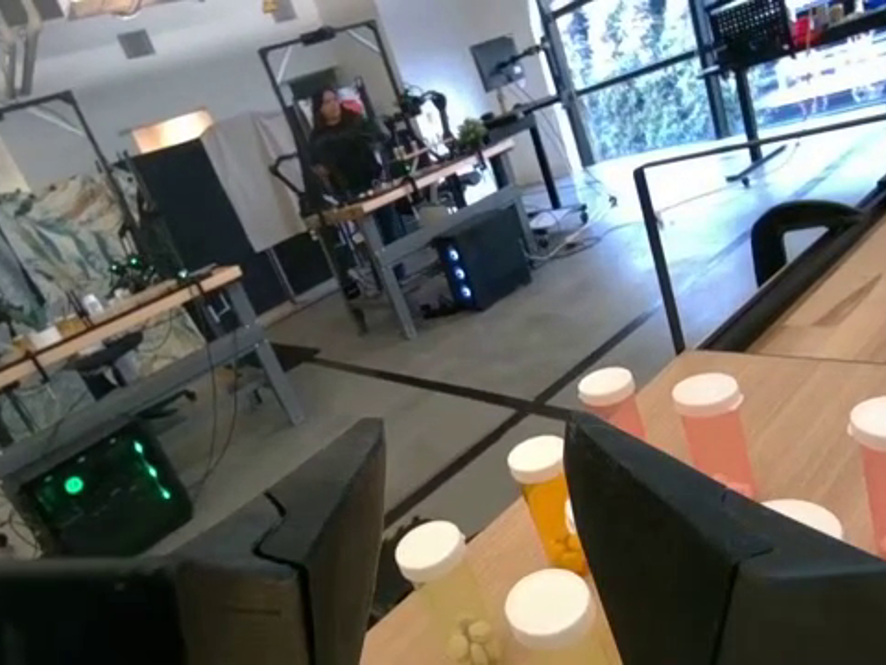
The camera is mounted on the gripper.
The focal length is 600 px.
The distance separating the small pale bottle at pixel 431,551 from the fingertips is 5.6 in.
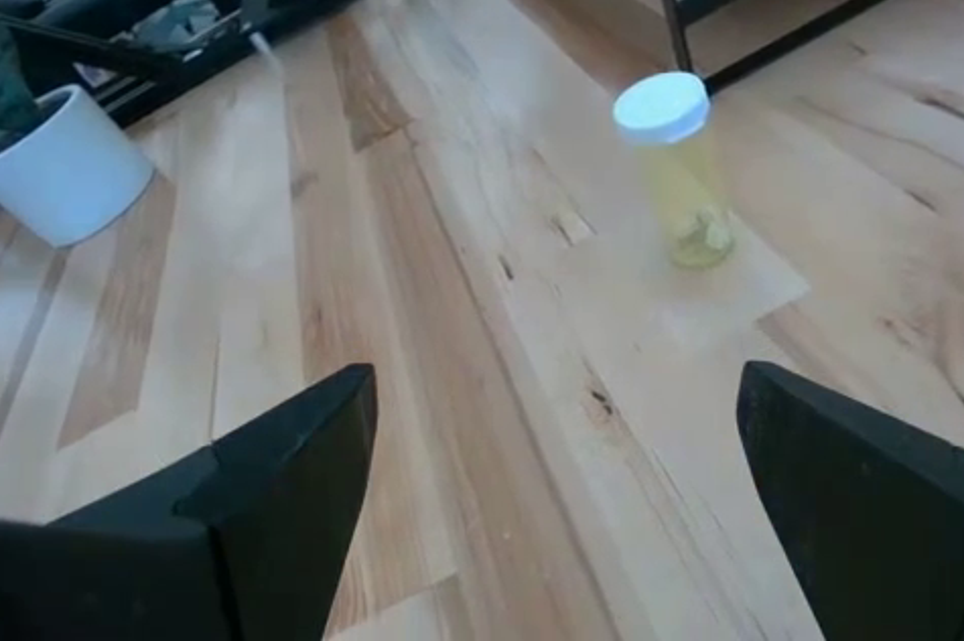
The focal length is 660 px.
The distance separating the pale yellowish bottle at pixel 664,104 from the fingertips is 4.3 in.
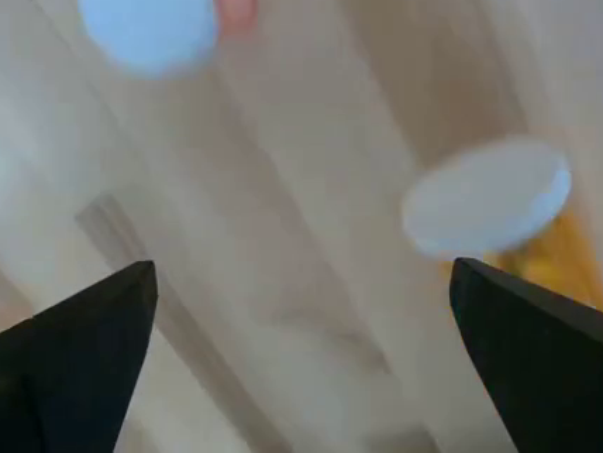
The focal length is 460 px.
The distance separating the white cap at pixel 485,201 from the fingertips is 2.8 in.
